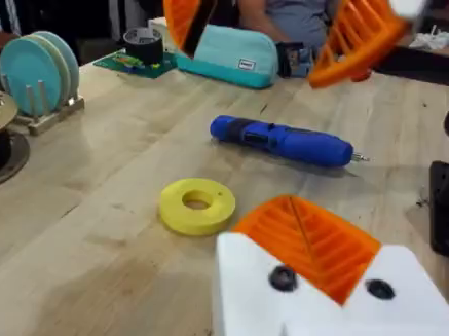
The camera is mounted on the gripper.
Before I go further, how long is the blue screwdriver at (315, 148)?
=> ~23.9 cm
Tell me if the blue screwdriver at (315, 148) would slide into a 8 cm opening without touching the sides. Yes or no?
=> yes
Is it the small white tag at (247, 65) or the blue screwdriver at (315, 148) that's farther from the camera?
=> the small white tag
